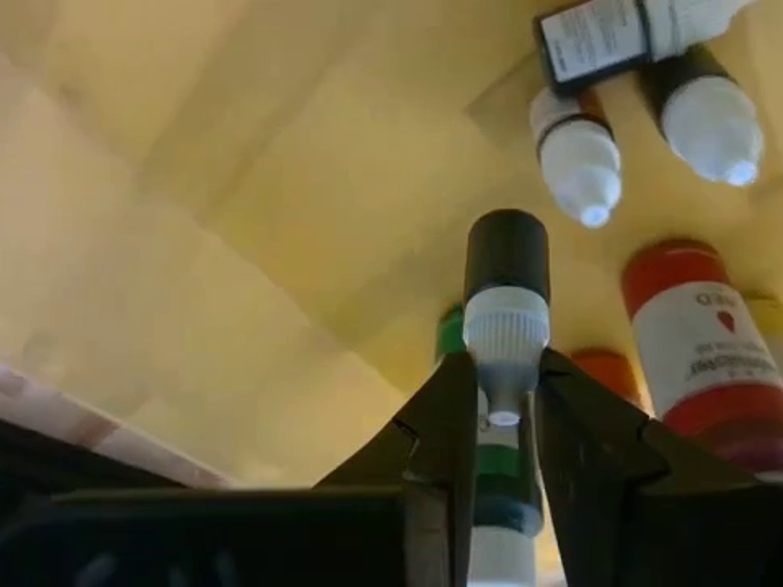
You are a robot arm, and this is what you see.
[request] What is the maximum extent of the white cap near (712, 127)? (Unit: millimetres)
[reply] around 24 mm
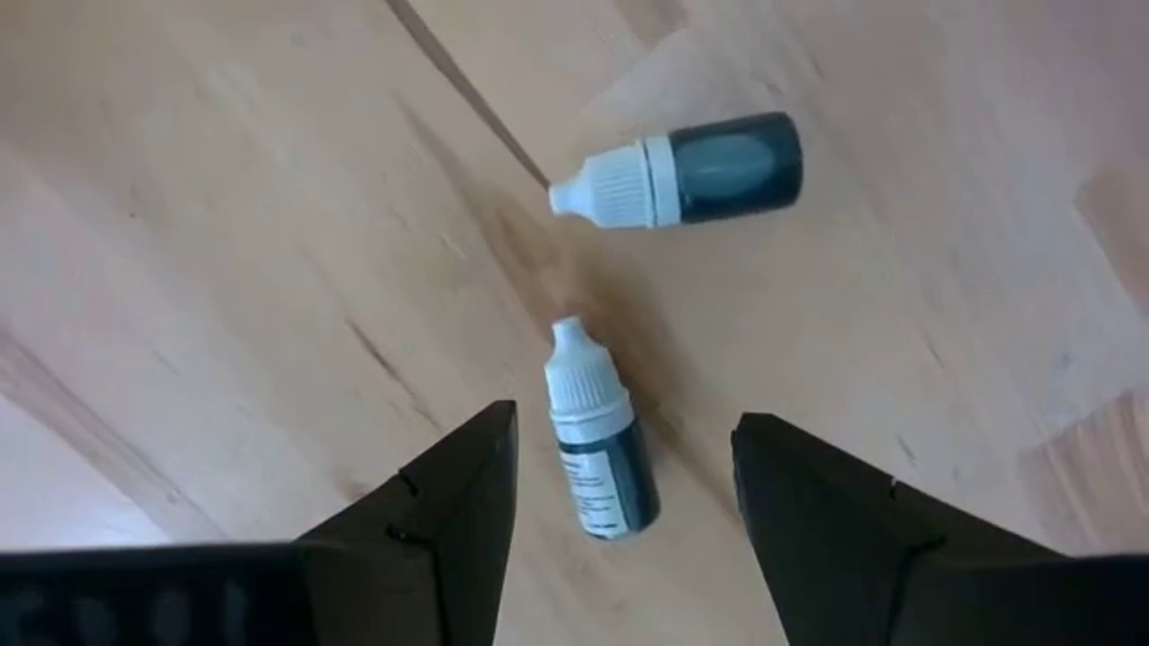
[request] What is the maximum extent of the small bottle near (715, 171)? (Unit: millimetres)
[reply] around 48 mm
